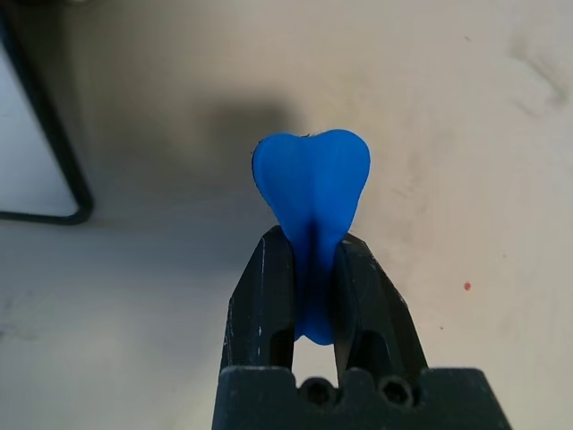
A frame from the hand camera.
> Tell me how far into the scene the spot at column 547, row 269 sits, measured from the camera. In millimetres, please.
155 millimetres
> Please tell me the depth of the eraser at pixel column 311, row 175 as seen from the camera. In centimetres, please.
9.6 centimetres
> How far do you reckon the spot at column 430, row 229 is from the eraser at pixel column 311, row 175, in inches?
3.2 inches
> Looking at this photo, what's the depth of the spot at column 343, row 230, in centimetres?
10.1 centimetres
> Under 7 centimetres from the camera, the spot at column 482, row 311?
no
